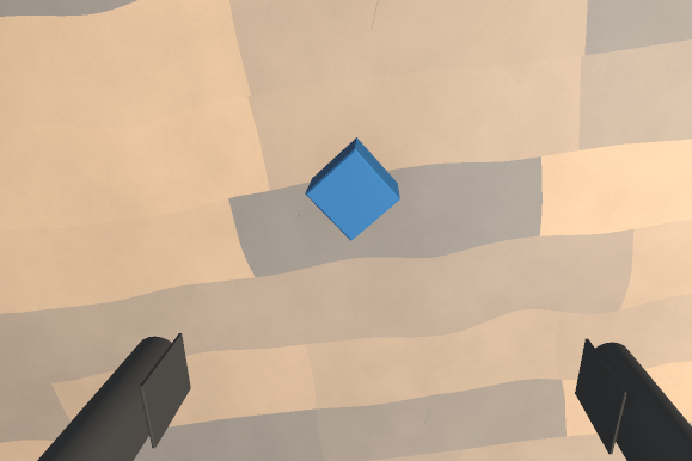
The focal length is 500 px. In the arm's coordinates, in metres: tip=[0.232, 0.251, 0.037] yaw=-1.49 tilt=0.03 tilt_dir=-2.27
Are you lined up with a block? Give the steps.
Block: pixel (353, 190)
Going straight down, the gripper lands at: (378, 215)
Gap right in the picture ≈ -0.011 m
Gap up in the picture ≈ 0.021 m
Picture right, in the arm's axes = (cos(yaw), sin(yaw)) = (cos(-1.49), sin(-1.49)) = (0.081, -0.997)
Picture up, in the arm's axes = (-sin(yaw), cos(yaw)) = (0.997, 0.081)
Move = gap right * picture right + gap up * picture up = -0.011 * (0.081, -0.997) + 0.021 * (0.997, 0.081) = (0.020, 0.013) m
New position = tip + move = (0.232, 0.251) + (0.020, 0.013) = (0.252, 0.264) m
Length of the move = sqrt(0.020^2 + 0.013^2) = 0.024 m
Lined up (within 0.02 m)? 0.024 >= 0.02, so no
